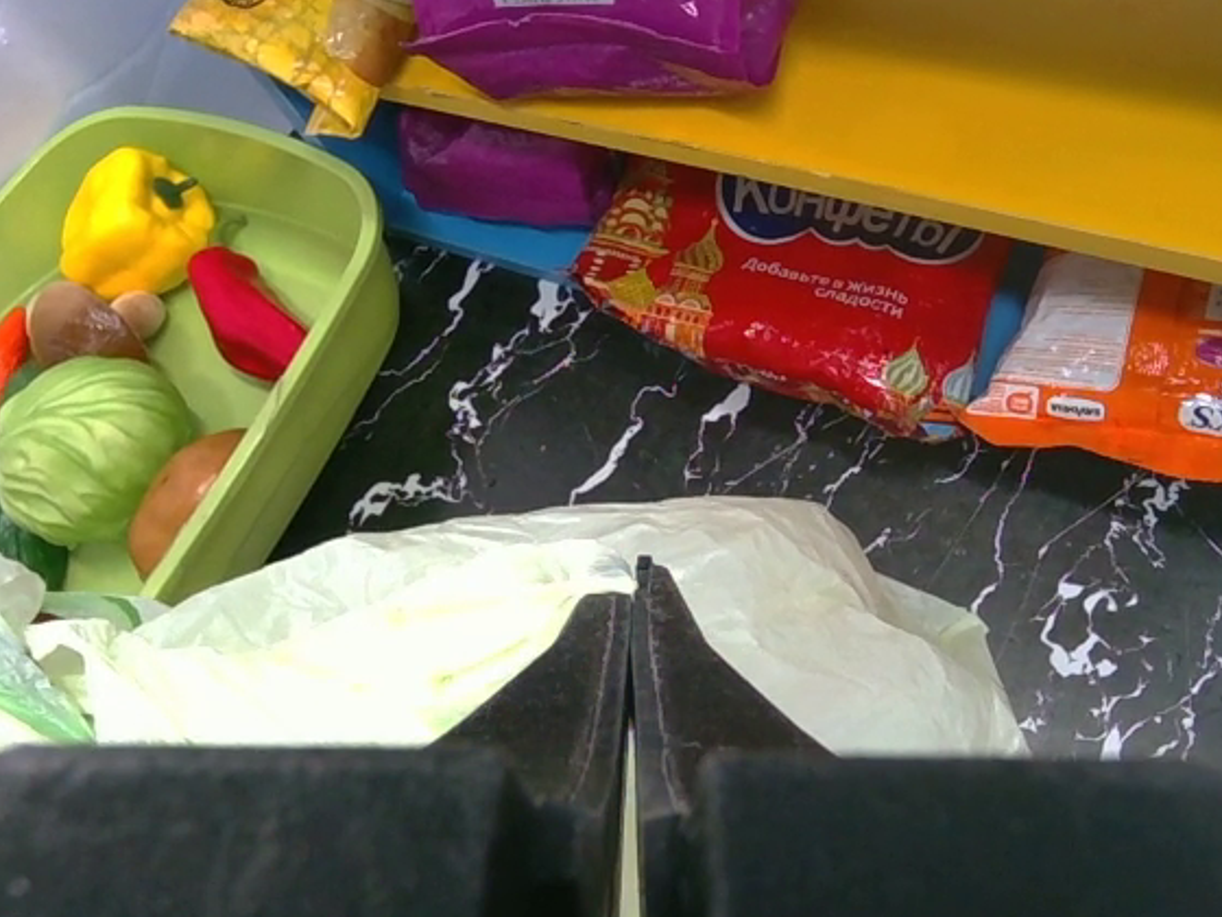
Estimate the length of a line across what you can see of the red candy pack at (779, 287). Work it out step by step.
Actual size ≈ 18.8 cm
Edge pixels: (591, 235), (980, 344)
Apparent size = sqrt((980 - 591)^2 + (344 - 235)^2) = 404 px
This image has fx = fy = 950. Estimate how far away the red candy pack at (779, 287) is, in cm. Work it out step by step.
Depth = focal length * actual size / apparent size = 950 * 18.8 / 404 = 44.2 cm
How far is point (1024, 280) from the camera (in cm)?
42.9
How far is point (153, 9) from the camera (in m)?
0.578
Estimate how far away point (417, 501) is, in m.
0.492
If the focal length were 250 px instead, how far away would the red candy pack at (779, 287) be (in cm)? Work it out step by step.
Depth = focal length * actual size / apparent size = 250 * 18.8 / 404 = 11.6 cm
